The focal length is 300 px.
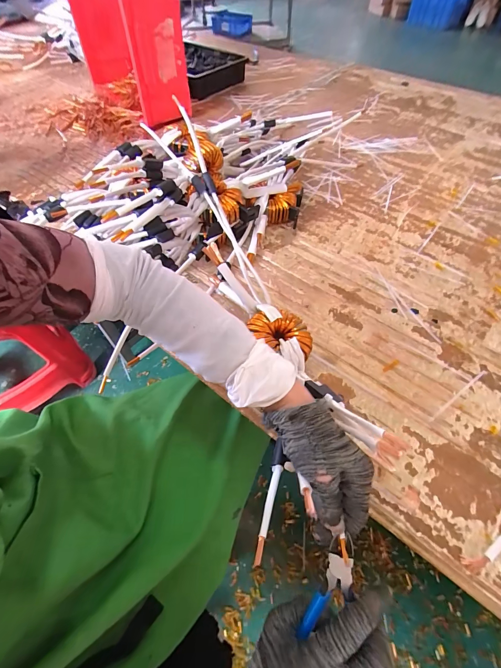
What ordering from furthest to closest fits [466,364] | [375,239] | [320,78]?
[320,78] → [375,239] → [466,364]

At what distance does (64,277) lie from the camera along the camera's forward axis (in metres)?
0.230

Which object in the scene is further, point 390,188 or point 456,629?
point 456,629

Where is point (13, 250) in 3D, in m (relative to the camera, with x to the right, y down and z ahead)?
(-0.158, -0.056, 0.203)

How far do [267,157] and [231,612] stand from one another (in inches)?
44.54

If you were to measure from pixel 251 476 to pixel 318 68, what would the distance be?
1286 millimetres

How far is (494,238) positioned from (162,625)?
0.809 meters

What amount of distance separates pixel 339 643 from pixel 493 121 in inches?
45.90

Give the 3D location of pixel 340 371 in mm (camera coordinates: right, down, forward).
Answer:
(121, 51, 411)

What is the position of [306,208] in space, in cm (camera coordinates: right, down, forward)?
(11.2, -25.0, 60.6)

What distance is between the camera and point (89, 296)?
0.250m

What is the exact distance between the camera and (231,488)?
20.84 inches

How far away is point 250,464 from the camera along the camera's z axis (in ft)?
1.719

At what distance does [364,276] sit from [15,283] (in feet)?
1.538

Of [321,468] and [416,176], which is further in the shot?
[416,176]

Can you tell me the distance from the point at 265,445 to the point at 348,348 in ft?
0.724

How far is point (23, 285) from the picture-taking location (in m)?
0.204

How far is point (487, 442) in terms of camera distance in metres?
0.355

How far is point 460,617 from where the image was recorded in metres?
0.794

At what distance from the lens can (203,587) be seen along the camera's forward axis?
0.473m

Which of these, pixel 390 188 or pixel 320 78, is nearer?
pixel 390 188

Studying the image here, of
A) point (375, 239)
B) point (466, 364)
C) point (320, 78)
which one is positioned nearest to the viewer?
point (466, 364)

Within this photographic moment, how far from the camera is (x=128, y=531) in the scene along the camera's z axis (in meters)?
0.387
